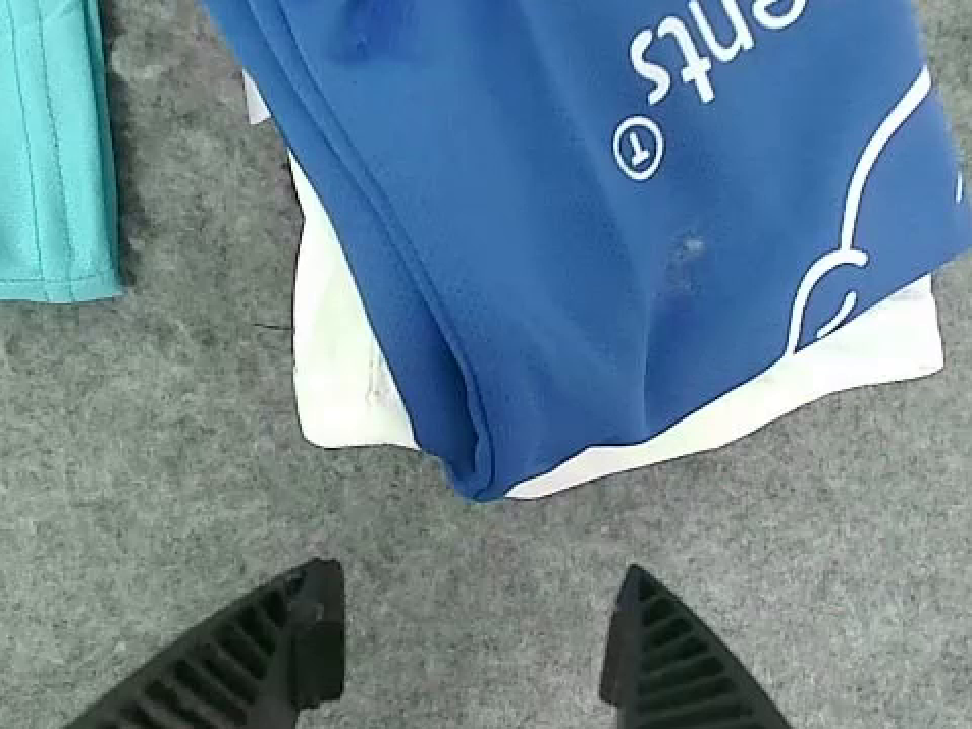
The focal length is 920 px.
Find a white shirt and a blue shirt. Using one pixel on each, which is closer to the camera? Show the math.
White shirt: at (339, 359), depth ~ 20.0 cm
Blue shirt: at (553, 196), depth ~ 17.4 cm
Depths: 17.4 < 20.0
Closer to the camera: blue shirt
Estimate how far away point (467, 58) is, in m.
0.17
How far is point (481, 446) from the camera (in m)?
0.17
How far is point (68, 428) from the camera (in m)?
0.24
